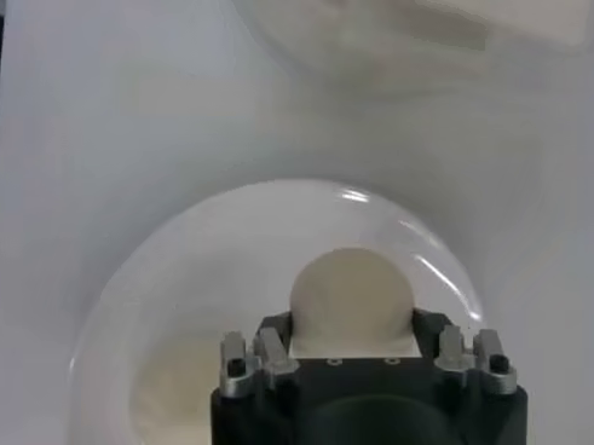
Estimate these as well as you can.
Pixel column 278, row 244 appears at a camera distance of 302 millimeters.
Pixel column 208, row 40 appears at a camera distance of 316 millimeters.
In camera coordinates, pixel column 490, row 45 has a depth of 346 millimeters.
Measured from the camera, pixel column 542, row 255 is 343 millimeters away.
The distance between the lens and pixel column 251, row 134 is 317 millimeters.
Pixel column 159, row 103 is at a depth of 310 millimeters.
